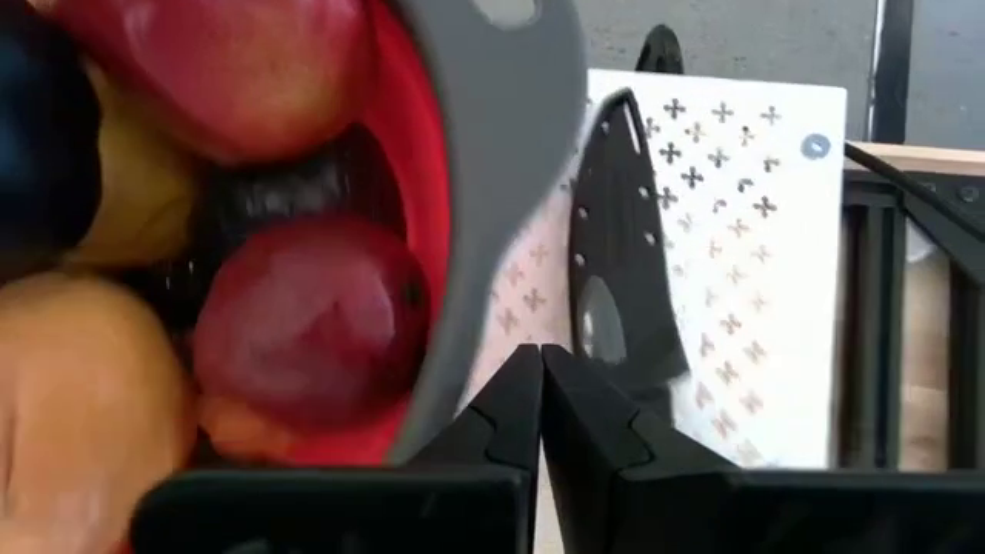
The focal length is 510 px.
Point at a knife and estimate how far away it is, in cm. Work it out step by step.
Pixel: (627, 337)
Endpoints: (570, 267), (662, 251)
Apparent span = sqrt((662 - 570)**2 + (267 - 251)**2) = 93 px
Physical span ~ 3.1 cm
Distance from the camera = focal length * physical span / apparent span = 510 * 3.1 / 93 = 17.0 cm
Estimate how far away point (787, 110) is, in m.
0.17
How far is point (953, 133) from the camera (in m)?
0.99
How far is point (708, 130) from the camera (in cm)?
17.8
